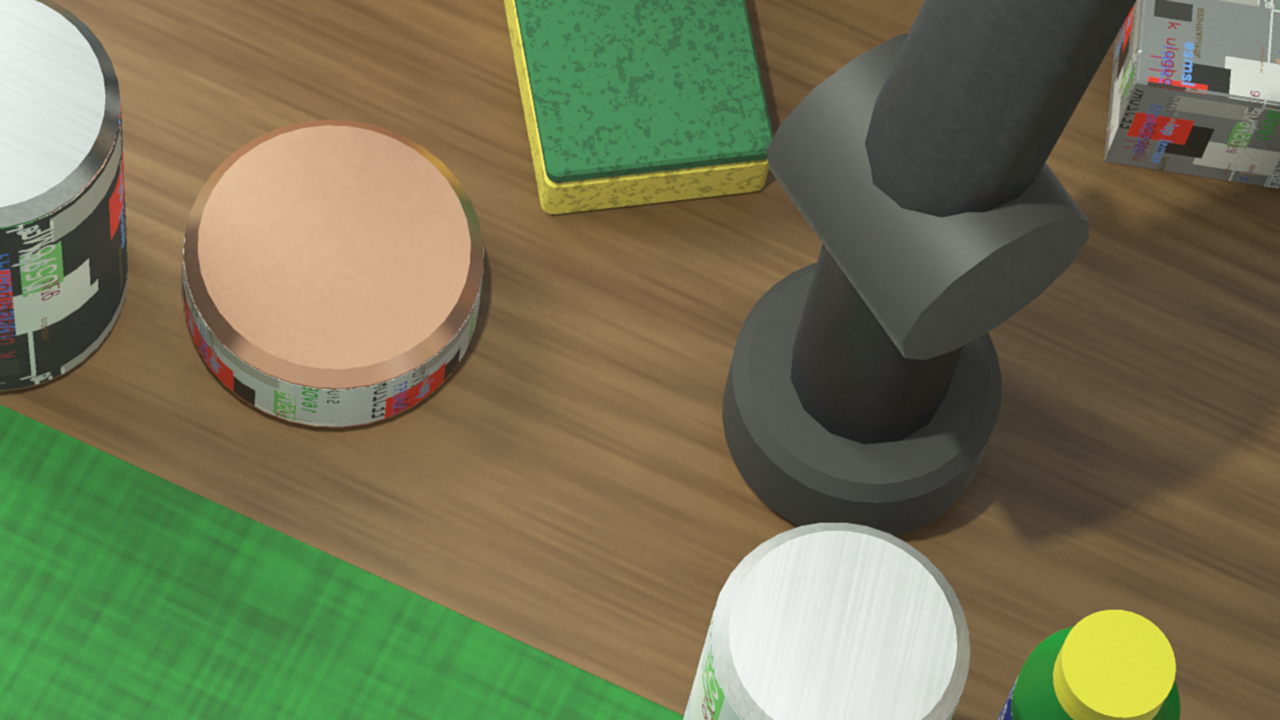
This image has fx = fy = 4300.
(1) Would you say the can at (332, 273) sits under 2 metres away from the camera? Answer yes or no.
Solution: yes
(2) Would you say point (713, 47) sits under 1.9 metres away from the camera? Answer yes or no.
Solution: yes
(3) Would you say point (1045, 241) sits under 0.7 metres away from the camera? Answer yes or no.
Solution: no
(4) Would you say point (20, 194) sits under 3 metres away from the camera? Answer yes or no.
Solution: yes
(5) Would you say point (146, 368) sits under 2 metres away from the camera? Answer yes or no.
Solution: yes
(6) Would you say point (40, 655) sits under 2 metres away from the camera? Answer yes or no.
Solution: yes
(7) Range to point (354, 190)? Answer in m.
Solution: approx. 1.22 metres
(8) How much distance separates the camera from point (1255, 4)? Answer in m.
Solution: approx. 1.26 metres
